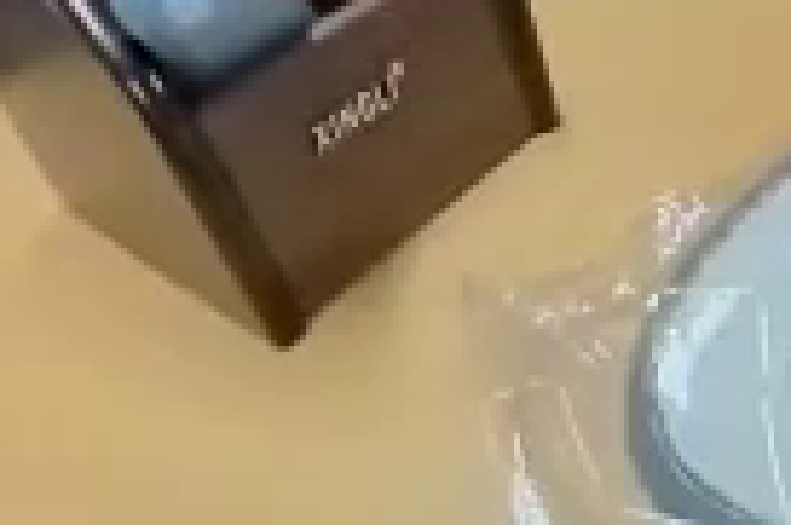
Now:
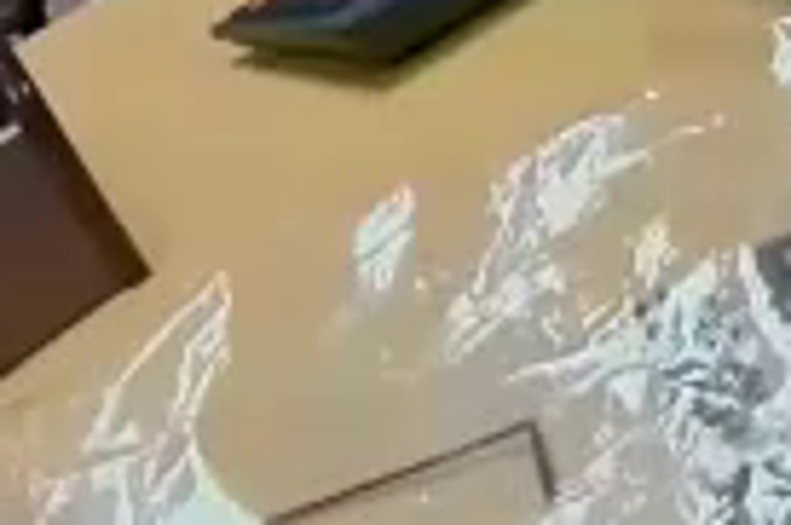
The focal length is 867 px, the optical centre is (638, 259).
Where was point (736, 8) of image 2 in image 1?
out of view
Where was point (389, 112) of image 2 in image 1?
out of view
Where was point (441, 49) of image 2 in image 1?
out of view
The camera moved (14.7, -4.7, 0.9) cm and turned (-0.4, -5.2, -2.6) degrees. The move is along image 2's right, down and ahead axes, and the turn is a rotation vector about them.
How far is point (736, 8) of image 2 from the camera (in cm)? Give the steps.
In image 1: out of view, so can't triangulate
Depth by eye ≈ 28.6 cm
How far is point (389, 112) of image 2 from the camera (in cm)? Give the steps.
In image 1: out of view, so can't triangulate
Depth by eye ≈ 28.8 cm
